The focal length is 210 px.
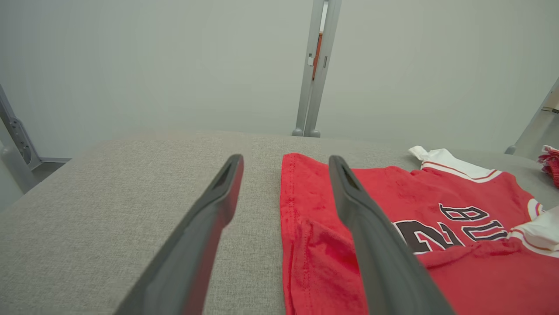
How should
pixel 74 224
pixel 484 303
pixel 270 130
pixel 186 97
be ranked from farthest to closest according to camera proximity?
pixel 270 130 → pixel 186 97 → pixel 74 224 → pixel 484 303

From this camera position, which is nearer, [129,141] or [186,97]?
[129,141]

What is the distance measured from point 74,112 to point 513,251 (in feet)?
3.66

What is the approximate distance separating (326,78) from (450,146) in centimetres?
62.8

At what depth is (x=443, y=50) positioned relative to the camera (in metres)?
0.69

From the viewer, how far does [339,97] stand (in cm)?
75.6

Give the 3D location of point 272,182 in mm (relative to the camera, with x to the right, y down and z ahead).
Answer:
(-10, 47, 313)

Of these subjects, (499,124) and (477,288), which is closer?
(477,288)

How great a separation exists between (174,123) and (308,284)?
28.70 inches

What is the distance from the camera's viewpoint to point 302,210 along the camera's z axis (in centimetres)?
26.1

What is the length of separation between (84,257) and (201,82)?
601 mm

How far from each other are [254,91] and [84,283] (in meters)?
0.64

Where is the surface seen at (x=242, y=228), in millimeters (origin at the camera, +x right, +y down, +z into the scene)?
(-42, 90, 241)

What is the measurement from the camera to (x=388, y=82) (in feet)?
2.41

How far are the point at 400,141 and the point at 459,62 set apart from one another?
33.3 cm

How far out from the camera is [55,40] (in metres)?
0.59

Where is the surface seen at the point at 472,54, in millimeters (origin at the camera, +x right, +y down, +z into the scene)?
(664, -327, 700)

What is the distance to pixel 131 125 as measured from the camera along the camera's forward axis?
74.8 centimetres

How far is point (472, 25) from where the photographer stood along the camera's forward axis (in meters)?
0.65

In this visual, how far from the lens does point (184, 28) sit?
0.62 metres

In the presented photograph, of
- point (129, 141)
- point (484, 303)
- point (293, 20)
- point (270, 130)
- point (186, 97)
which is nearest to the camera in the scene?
point (484, 303)

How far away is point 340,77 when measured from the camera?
720mm
